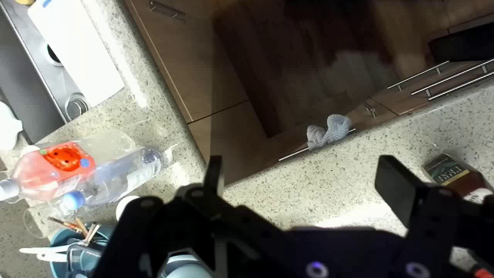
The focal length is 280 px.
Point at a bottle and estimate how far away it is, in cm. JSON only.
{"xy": [55, 168], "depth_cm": 52.1}
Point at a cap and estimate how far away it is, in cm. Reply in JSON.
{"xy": [9, 186], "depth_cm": 48.7}
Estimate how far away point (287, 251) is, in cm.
7.7
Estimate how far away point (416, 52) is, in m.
1.194
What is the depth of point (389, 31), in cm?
120.7
